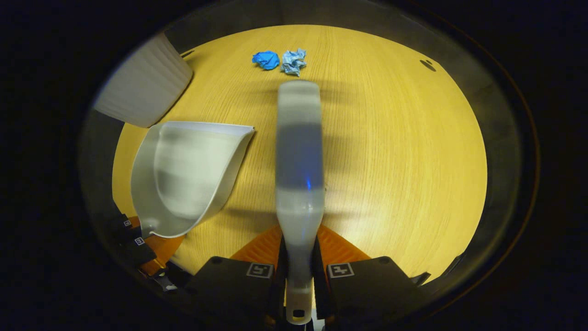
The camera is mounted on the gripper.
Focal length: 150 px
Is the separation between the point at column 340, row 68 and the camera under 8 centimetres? nope
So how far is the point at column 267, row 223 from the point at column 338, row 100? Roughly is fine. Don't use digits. seventeen centimetres
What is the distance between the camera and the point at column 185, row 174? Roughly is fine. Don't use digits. fifteen centimetres
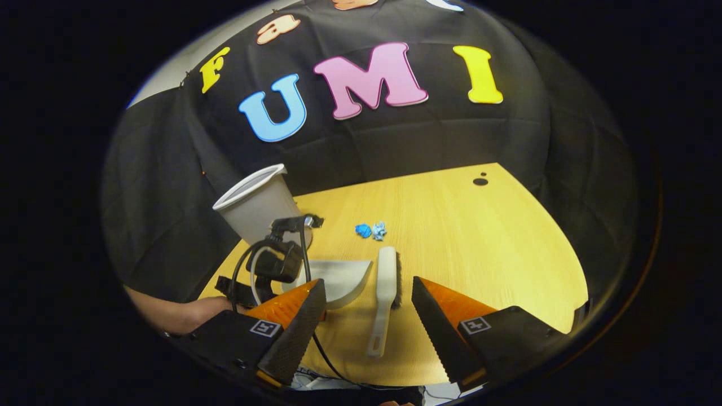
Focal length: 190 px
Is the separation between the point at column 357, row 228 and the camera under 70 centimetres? yep
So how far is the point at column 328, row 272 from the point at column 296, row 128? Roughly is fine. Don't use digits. fifty-seven centimetres
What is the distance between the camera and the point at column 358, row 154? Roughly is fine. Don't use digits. sixty-three centimetres
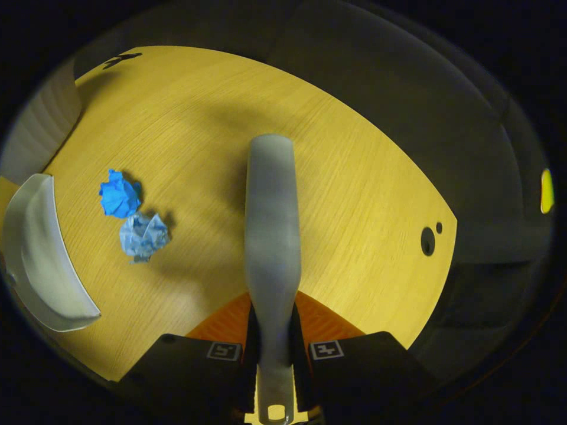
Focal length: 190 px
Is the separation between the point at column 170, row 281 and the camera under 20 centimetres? yep
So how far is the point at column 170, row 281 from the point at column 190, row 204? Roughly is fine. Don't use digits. eight centimetres
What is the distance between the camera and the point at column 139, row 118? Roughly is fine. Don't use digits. thirteen centimetres
